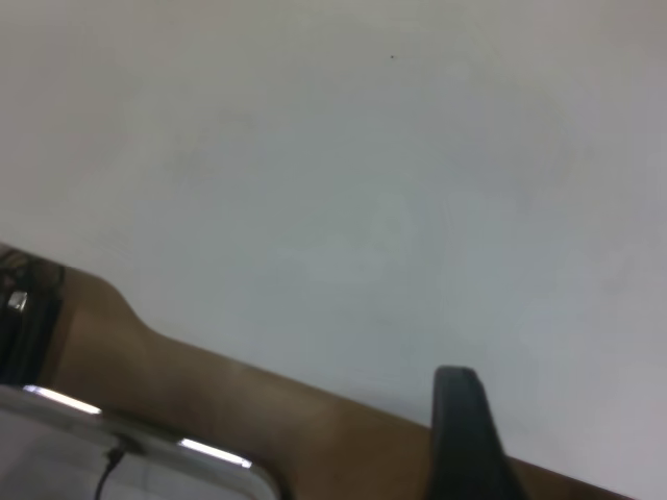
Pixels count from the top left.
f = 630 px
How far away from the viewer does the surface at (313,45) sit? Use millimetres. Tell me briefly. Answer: I'd say 500 mm.
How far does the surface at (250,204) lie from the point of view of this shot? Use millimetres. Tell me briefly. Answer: Roughly 475 mm from the viewpoint.
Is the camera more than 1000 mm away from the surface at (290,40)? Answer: no
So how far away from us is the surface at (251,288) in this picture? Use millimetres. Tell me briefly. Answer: The depth is 464 mm.
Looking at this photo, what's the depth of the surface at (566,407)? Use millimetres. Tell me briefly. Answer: Roughly 455 mm from the viewpoint.
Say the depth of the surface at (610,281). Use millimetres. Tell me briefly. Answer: It's 473 mm away.
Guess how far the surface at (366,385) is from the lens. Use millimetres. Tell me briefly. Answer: It's about 453 mm away.
